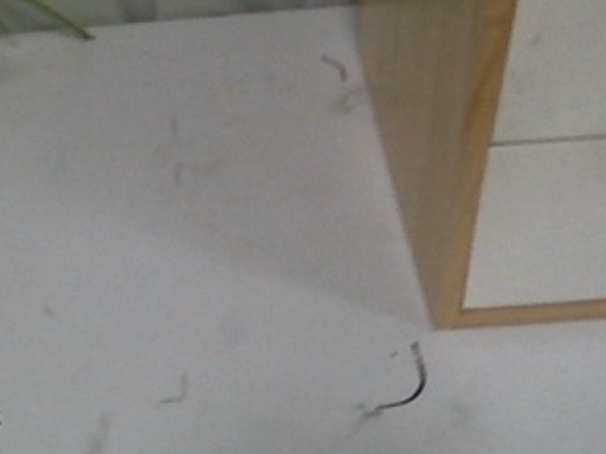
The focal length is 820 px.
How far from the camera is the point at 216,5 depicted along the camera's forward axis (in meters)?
0.599

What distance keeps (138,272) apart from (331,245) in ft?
0.336

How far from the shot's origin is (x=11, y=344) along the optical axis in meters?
0.385

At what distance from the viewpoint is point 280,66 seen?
567 millimetres

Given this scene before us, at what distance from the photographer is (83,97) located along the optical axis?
533mm

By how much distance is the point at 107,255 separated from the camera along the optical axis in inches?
16.91

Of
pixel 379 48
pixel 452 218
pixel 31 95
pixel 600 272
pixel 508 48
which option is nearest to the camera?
pixel 508 48

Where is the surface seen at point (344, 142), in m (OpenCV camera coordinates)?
(0.024, -0.052, 0.507)

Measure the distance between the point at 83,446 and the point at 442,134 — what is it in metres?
0.200

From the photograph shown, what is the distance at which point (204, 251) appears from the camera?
434mm

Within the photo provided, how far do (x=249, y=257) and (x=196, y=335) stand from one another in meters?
0.058

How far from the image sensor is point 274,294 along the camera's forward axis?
0.414 metres

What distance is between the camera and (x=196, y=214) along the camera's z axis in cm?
45.4

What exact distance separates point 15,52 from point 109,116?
11.2 centimetres

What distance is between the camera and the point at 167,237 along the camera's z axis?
441mm

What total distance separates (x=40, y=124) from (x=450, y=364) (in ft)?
0.967

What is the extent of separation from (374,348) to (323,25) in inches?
11.82

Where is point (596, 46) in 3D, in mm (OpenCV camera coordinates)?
(101, -63, 291)

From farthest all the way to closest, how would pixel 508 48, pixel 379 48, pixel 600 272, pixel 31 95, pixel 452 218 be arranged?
1. pixel 31 95
2. pixel 379 48
3. pixel 600 272
4. pixel 452 218
5. pixel 508 48

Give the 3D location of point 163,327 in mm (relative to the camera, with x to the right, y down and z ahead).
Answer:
(-68, 49, 396)

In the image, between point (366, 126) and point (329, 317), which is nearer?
point (329, 317)

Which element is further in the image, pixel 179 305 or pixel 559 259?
pixel 179 305

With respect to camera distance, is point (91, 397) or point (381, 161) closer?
point (91, 397)
